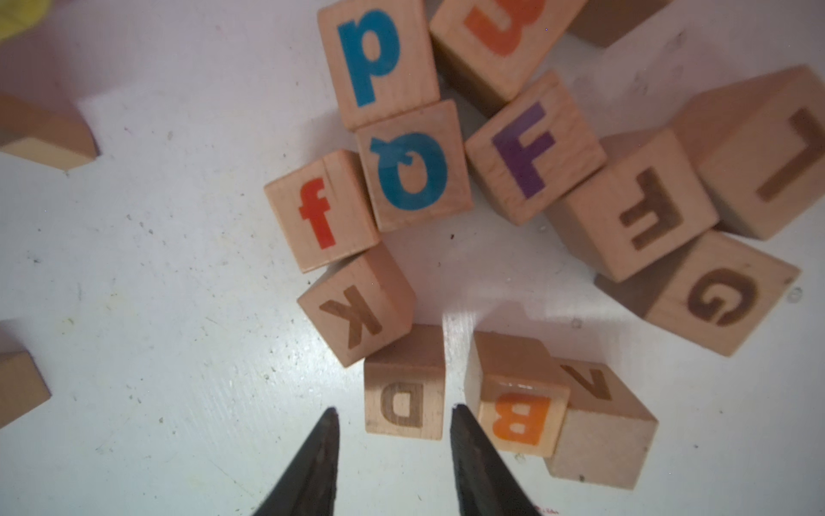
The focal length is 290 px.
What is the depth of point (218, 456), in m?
0.167
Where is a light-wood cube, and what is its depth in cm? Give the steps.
Position in the image: (640, 208)
Opposite edges: (606, 167), (660, 257)
Size in pixels = sqrt((660 - 606)**2 + (257 - 167)**2) = 105 px
Real size ~ 3.0 cm
Distance = focal length * real size / size in pixels = 290 * 3.0 / 105 = 8.3 cm
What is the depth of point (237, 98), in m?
0.116
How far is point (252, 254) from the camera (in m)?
0.132
